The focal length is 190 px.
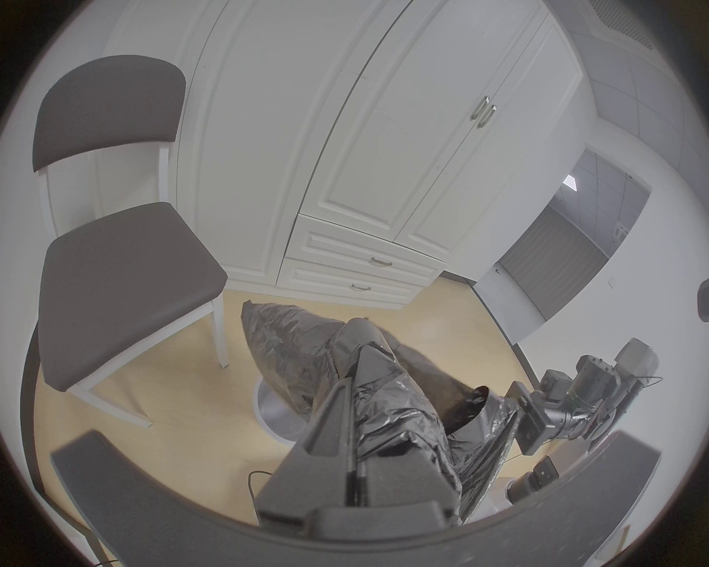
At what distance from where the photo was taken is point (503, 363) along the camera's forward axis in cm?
142.3

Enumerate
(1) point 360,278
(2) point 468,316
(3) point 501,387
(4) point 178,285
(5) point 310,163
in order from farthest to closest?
(2) point 468,316
(3) point 501,387
(1) point 360,278
(5) point 310,163
(4) point 178,285

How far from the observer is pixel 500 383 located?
1.204m

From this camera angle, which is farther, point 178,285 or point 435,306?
point 435,306

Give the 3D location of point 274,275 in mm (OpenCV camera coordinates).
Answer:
(-333, -40, 767)

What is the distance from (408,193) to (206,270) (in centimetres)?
64.9

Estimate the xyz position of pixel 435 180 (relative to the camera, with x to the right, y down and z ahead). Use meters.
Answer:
(0.292, -0.376, 0.609)

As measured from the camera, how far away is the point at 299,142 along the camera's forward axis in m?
0.435

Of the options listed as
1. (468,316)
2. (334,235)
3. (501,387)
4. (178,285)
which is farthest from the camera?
(468,316)

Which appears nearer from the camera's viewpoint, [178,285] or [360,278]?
[178,285]

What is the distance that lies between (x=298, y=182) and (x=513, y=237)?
245.9 centimetres

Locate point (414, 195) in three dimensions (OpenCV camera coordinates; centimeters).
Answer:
(21.9, -32.6, 64.2)

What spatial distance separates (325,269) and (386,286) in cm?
34.9

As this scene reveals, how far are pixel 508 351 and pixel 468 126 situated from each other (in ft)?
7.005

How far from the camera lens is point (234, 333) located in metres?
0.660

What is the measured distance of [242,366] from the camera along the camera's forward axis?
59.2 centimetres

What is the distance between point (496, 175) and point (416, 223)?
0.419 meters

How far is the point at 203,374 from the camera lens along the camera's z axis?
1.644 feet

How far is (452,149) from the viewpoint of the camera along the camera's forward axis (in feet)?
1.722

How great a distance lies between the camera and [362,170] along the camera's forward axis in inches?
21.17

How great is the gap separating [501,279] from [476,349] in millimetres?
2015

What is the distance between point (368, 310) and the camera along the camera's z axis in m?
1.113

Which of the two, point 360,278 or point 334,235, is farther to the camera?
point 360,278
